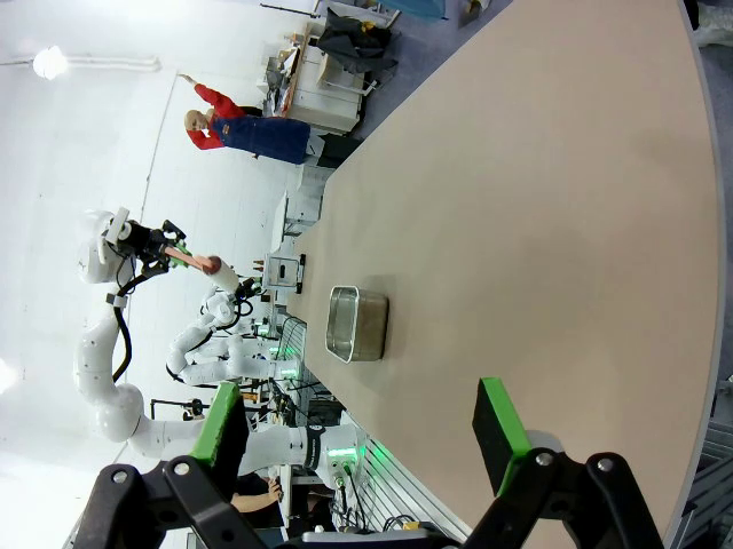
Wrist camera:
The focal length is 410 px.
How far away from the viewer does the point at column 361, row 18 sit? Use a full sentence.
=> The point at column 361, row 18 sits 3571 mm from the camera.
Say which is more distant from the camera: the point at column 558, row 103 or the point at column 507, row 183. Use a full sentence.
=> As for the point at column 558, row 103 and the point at column 507, row 183, the farther away is the point at column 507, row 183.
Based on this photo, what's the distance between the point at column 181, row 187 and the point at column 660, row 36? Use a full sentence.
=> The 3D distance between the point at column 181, row 187 and the point at column 660, row 36 comes to 5300 mm.
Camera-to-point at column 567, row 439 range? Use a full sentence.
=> The distance between the lens and the point at column 567, row 439 is 284 mm.
